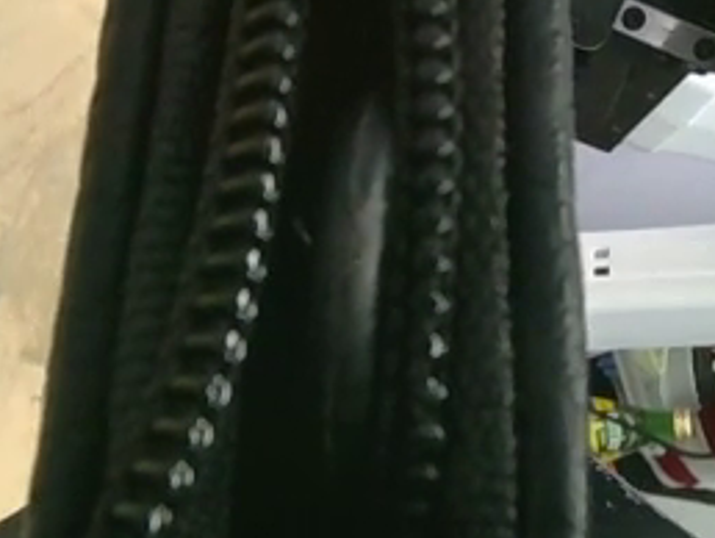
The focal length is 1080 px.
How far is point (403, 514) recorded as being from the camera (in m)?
0.070

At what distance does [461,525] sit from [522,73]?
0.097ft

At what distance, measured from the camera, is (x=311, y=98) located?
7.8cm

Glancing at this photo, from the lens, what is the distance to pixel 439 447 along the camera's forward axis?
0.227 ft

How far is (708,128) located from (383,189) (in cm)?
36.2

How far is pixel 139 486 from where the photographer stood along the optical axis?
6.4 centimetres

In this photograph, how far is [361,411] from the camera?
0.242 ft

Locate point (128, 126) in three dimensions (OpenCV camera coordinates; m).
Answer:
(-0.015, -0.010, 0.074)

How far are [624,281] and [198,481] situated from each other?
0.490 metres

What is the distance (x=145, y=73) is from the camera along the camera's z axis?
75 mm

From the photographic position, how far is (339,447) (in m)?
0.074

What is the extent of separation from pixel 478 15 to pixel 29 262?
1.464 feet

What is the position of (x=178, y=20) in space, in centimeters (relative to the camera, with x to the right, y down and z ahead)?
(-1.2, -1.7, 7.5)

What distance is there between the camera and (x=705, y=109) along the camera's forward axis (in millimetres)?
402

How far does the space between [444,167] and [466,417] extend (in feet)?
0.053

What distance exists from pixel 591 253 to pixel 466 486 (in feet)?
1.619

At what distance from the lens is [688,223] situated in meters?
0.845

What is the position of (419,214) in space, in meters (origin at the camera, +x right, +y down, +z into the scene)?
(0.004, -0.004, 0.070)
